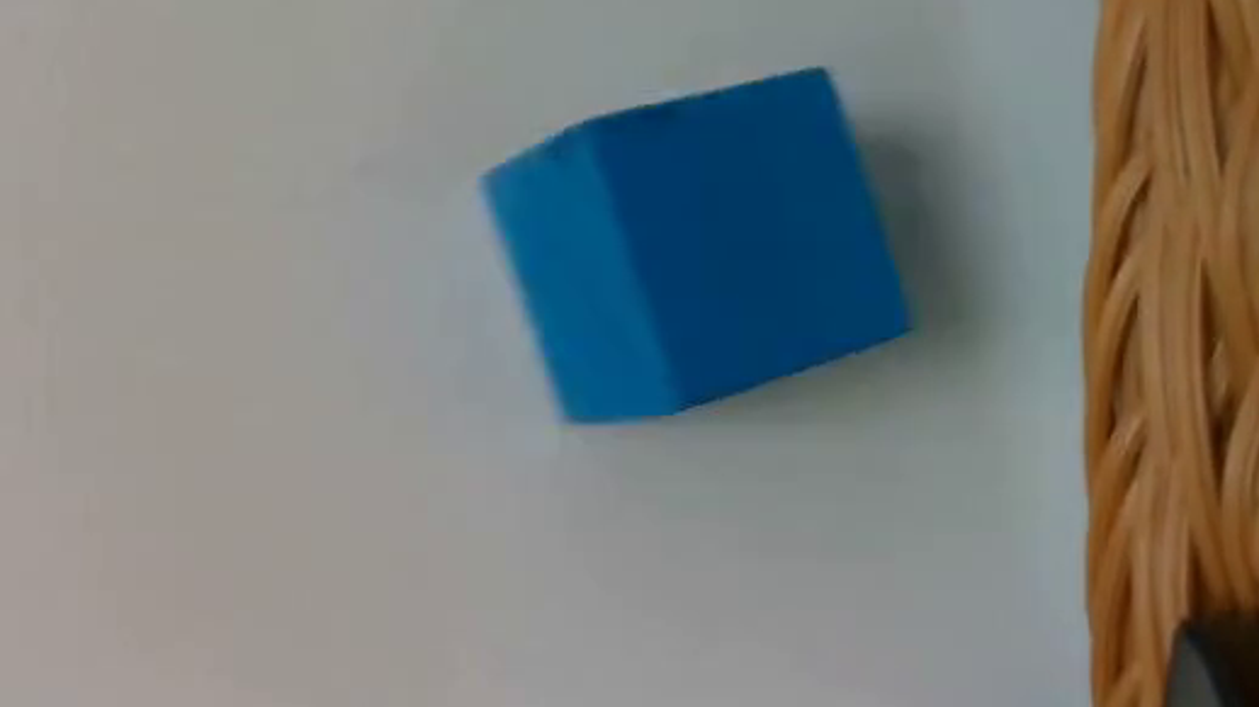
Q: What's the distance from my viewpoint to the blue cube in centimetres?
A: 25.5 cm
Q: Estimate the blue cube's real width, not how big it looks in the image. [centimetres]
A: 7.1 cm
